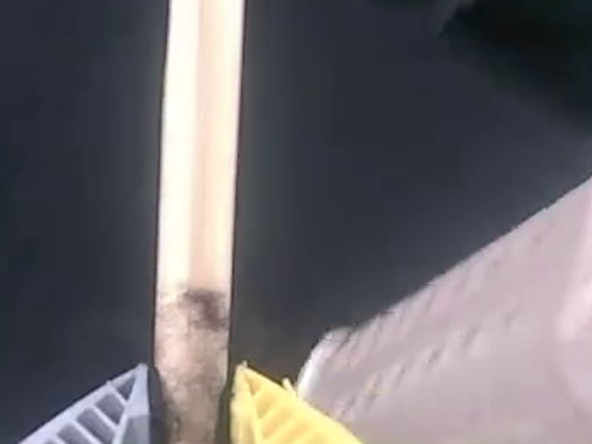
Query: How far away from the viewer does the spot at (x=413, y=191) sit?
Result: ~16.4 in
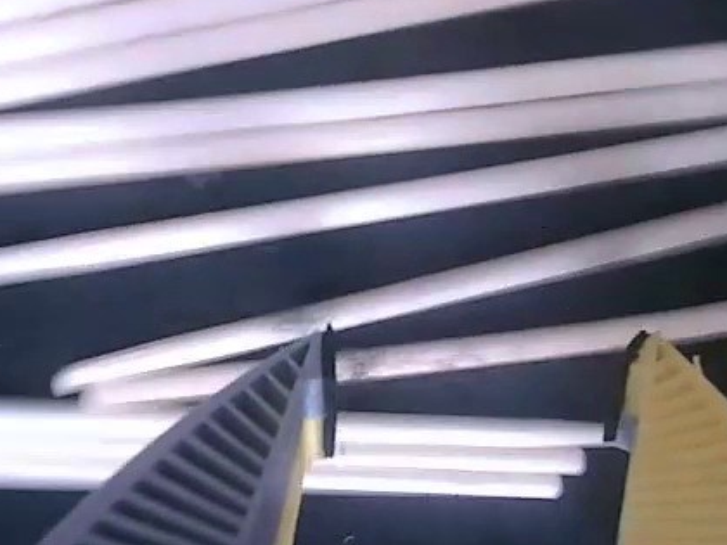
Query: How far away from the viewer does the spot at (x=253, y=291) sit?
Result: ~6.4 in
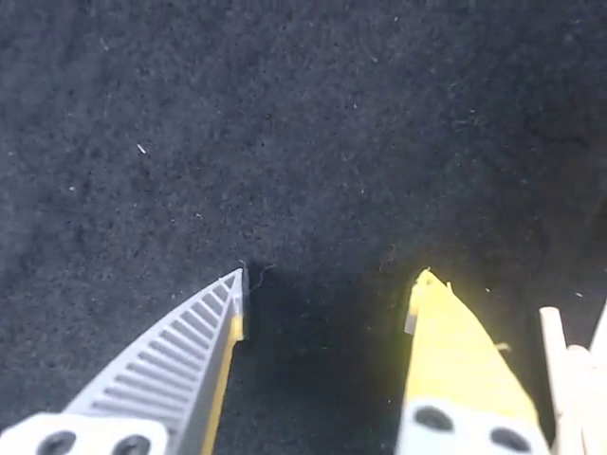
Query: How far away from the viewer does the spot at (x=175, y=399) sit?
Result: ~3.3 in
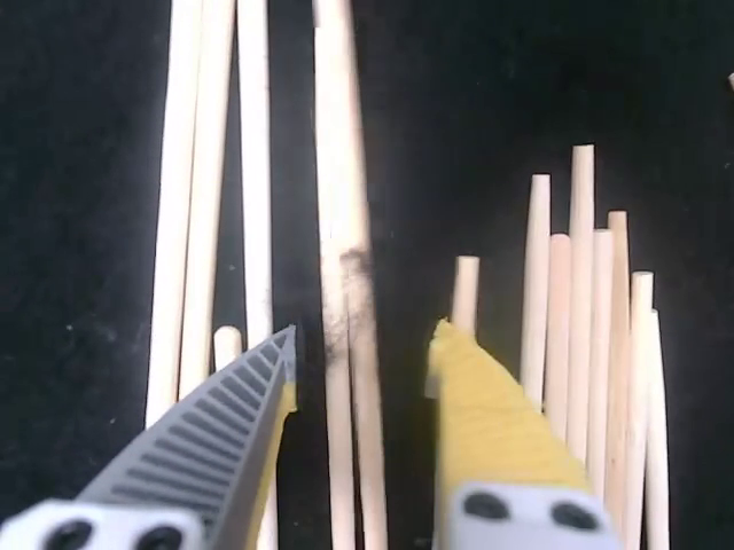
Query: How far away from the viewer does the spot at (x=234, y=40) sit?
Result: ~4.5 in
